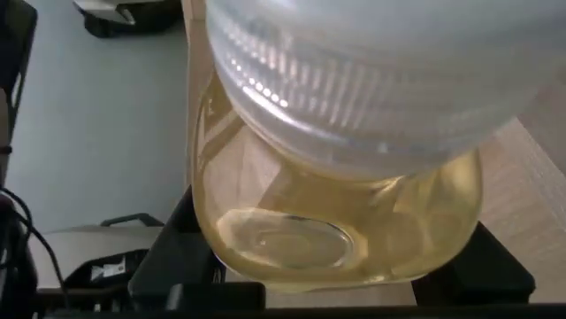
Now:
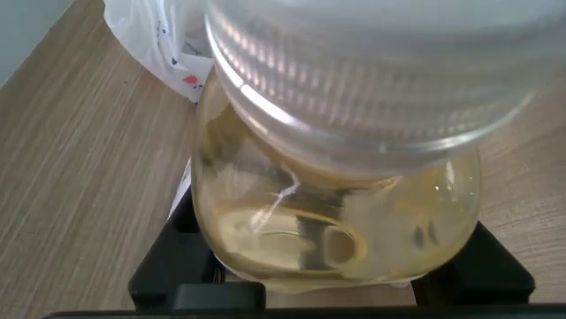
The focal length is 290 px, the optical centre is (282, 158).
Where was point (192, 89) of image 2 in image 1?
hidden
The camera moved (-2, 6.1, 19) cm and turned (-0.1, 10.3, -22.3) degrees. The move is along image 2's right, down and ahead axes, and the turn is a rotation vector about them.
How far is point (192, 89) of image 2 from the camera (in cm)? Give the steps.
Match in image 1: hidden, so can't triangulate
Depth by eye ≈ 27.8 cm
